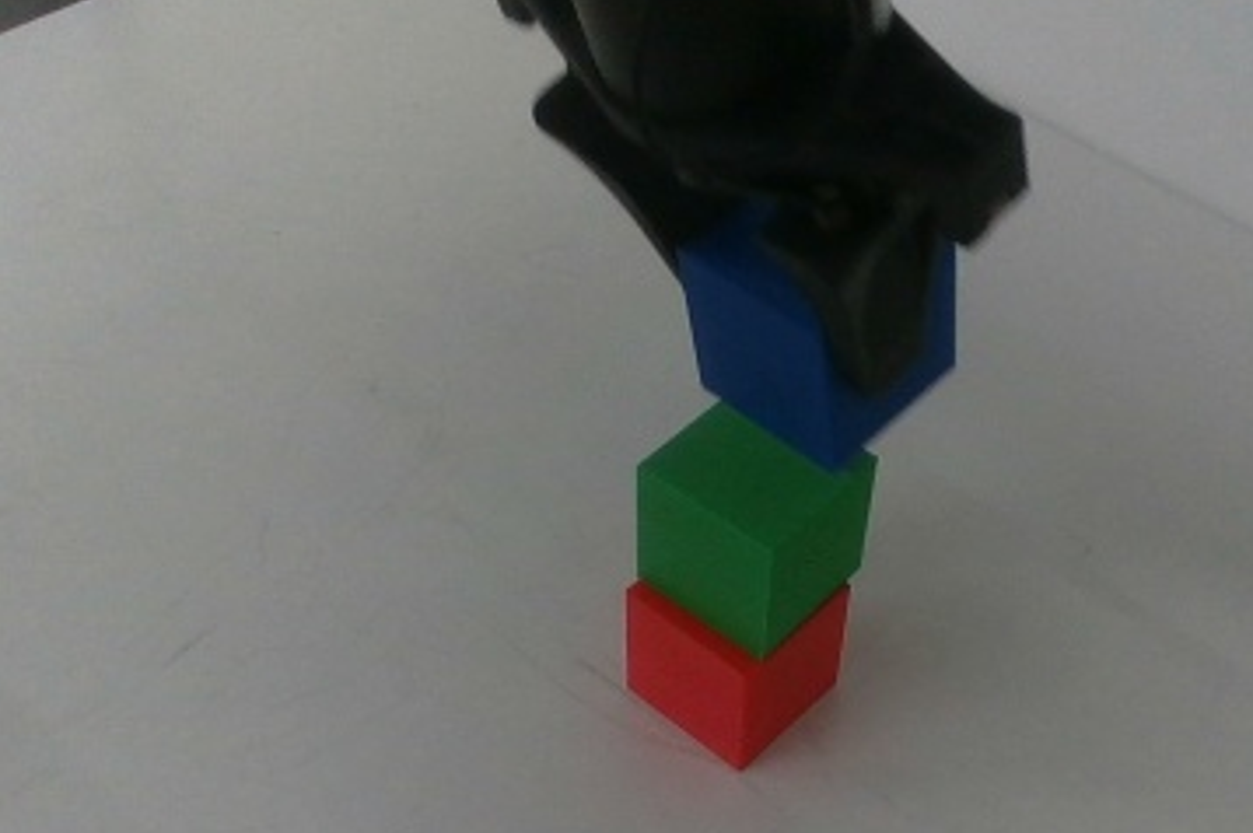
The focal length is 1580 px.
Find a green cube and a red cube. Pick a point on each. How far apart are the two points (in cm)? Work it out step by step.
Green cube: pixel (750, 516), depth ≈ 42.4 cm
Red cube: pixel (733, 698), depth ≈ 47.2 cm
Gap across the image ≈ 5.2 cm
Depth gap = 47.2 − 42.4 = 4.8 cm
Distance = √(gap across the image² + depth gap²) = √(5.2² + 4.8²) = 7.1 cm
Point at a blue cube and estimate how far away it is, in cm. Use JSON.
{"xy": [757, 334], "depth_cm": 37.3}
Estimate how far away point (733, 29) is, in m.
0.295
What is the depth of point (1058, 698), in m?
0.527
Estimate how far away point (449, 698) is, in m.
0.507
